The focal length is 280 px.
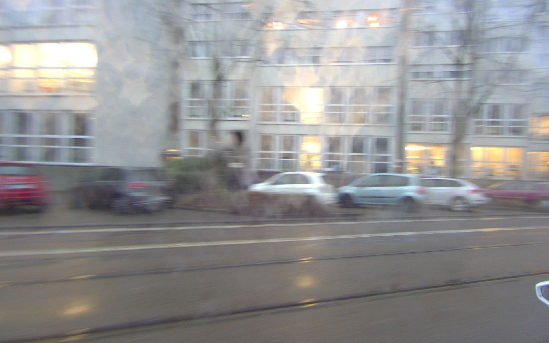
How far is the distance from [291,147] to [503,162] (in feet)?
69.2

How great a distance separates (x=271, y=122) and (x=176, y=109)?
9.13 m

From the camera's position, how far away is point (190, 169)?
49.7 ft

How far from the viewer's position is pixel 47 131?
15802 mm

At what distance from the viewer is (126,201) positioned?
329 inches

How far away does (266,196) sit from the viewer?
9.69 metres

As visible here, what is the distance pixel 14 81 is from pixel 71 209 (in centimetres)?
1337

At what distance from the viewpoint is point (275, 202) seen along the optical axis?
370 inches

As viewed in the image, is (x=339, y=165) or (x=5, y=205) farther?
(x=339, y=165)

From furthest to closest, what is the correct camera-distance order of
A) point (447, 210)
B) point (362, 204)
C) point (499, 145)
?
point (499, 145)
point (362, 204)
point (447, 210)

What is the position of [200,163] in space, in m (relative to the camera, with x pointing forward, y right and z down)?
(15.68, -4.27, -0.56)

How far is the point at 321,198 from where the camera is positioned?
10.8 metres

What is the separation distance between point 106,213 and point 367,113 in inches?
753

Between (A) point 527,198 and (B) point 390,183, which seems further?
(A) point 527,198

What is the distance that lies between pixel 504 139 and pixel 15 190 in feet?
110

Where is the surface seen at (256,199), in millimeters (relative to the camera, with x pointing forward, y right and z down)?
(9519, -690, 861)

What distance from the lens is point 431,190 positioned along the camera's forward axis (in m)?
13.0

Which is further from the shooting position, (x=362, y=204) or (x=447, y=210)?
(x=362, y=204)

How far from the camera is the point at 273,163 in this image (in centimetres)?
2303

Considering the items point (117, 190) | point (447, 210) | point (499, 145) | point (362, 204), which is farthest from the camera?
point (499, 145)

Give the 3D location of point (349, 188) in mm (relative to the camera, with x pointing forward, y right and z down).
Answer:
(12711, 3282, 653)

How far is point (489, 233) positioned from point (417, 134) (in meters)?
20.0

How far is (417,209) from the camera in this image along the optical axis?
11383 mm
